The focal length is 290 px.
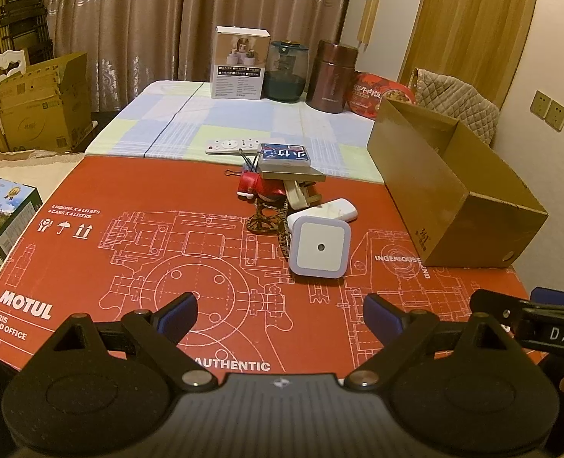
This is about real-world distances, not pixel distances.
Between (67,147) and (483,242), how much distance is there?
4.574ft

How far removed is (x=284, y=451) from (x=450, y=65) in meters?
1.060

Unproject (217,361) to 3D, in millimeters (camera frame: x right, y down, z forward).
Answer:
(-58, 120, 233)

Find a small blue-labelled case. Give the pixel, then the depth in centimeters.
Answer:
(284, 155), 45.1 centimeters

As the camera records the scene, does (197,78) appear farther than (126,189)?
Yes

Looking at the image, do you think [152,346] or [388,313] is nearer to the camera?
[152,346]

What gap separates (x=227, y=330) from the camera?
0.258 m

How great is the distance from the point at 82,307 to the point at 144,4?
1.659m

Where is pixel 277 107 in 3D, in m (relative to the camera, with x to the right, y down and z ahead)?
(-0.011, -0.314, 0.688)

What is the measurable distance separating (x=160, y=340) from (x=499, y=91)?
125.0cm

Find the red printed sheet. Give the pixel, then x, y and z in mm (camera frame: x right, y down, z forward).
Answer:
(136, 252), at (-170, 28, 302)

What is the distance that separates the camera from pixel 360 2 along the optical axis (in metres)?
1.004

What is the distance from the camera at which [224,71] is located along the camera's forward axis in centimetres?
62.5

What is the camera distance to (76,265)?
0.881ft

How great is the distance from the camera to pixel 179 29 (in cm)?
120.8

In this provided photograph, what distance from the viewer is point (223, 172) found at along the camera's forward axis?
1.471ft

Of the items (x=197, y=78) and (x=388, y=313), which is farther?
(x=197, y=78)

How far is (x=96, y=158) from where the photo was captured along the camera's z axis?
42.6cm

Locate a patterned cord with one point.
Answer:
(268, 221)

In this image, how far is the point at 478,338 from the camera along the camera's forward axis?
73 millimetres
